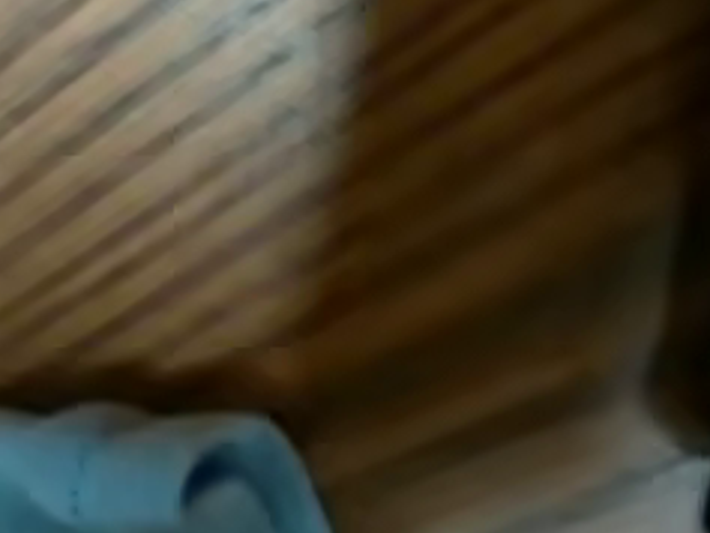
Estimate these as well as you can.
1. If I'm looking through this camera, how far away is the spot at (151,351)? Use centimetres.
~8.1 centimetres
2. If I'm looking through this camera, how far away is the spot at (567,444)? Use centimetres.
~8.2 centimetres
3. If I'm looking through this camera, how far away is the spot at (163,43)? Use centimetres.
~7.1 centimetres
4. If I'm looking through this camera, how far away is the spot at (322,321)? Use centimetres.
~7.9 centimetres
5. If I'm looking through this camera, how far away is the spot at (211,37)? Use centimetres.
~7.1 centimetres
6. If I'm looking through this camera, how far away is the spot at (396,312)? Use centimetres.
~7.8 centimetres
